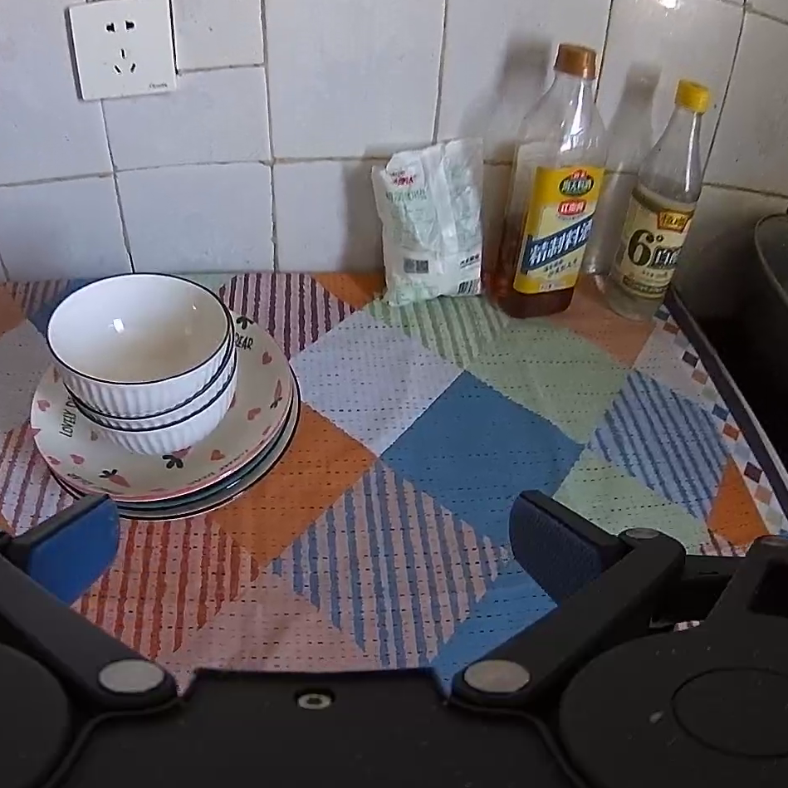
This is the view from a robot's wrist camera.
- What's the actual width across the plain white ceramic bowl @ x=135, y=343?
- Around 11.2 cm across.
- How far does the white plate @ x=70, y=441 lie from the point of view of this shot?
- The camera is 40.7 cm from the white plate @ x=70, y=441.
